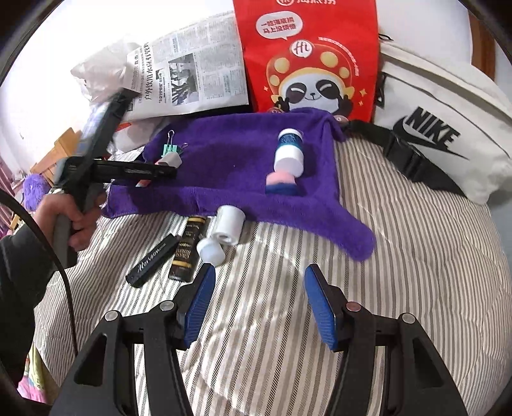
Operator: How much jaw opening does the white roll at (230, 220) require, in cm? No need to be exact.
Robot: I'd put it at 3 cm.
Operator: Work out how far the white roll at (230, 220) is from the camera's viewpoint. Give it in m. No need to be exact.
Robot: It's 0.19 m away.
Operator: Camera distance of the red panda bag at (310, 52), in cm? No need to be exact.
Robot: The red panda bag at (310, 52) sits about 22 cm away.
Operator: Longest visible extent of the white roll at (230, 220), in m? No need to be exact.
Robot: I'd put the white roll at (230, 220) at 0.04 m.
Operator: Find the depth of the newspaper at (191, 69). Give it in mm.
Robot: The newspaper at (191, 69) sits about 279 mm away.
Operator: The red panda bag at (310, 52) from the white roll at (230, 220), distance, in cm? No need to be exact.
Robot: Around 29 cm.
